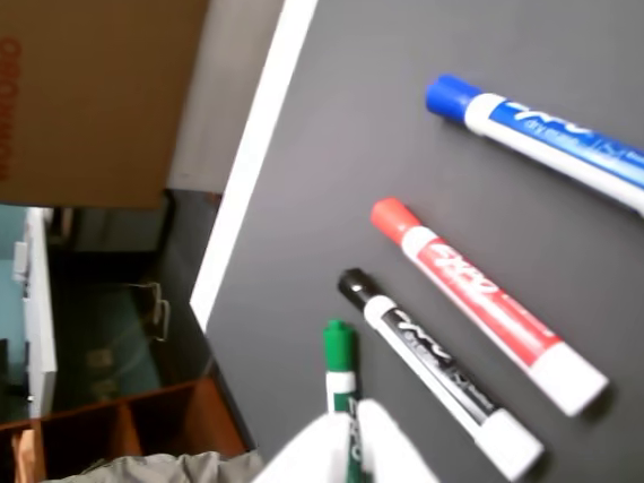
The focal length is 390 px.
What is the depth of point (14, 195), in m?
0.514
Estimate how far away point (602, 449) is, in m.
0.143
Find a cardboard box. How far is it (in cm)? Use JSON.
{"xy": [89, 24], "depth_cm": 46.9}
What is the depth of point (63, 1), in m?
0.443
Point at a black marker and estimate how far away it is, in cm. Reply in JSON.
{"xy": [512, 448], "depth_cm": 15.2}
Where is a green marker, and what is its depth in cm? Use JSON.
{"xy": [341, 381], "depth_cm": 22.8}
